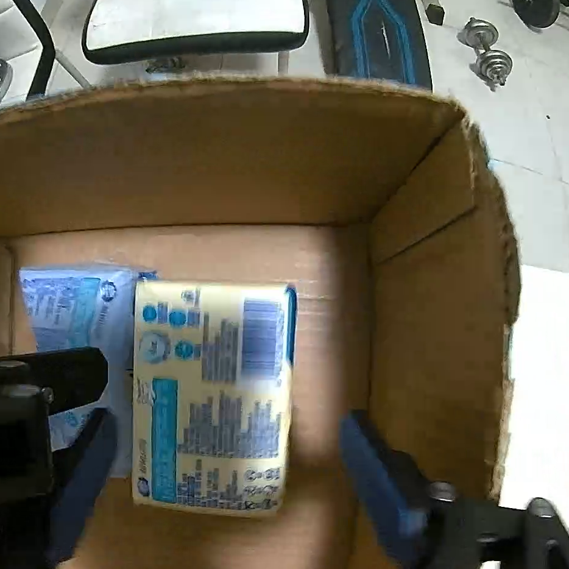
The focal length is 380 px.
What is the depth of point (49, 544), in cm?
6.3
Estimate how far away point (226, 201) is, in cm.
16.1
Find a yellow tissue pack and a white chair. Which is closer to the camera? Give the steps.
Yellow tissue pack: pixel (212, 396), depth ≈ 14.1 cm
White chair: pixel (194, 0), depth ≈ 54.0 cm
Depths: 14.1 < 54.0
Answer: yellow tissue pack
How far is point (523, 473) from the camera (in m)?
0.179
